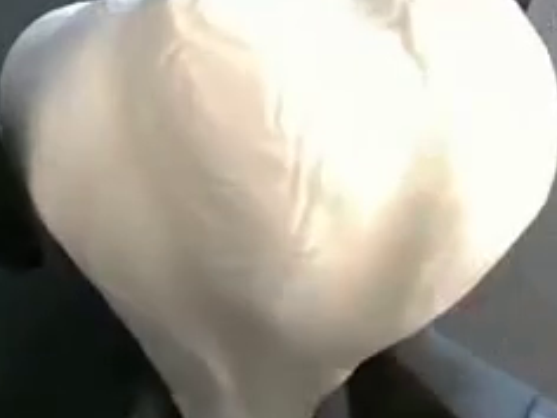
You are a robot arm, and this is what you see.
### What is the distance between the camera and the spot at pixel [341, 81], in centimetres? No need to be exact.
It's 7 cm away.

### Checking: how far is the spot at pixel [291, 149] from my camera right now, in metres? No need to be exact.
Close to 0.07 m.

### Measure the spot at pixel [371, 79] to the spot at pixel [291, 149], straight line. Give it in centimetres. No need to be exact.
1 cm

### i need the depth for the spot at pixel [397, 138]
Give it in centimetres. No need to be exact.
It's 7 cm away.

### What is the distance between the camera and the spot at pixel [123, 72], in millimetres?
Close to 72 mm.

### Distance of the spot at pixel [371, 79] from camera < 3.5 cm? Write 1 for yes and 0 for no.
0

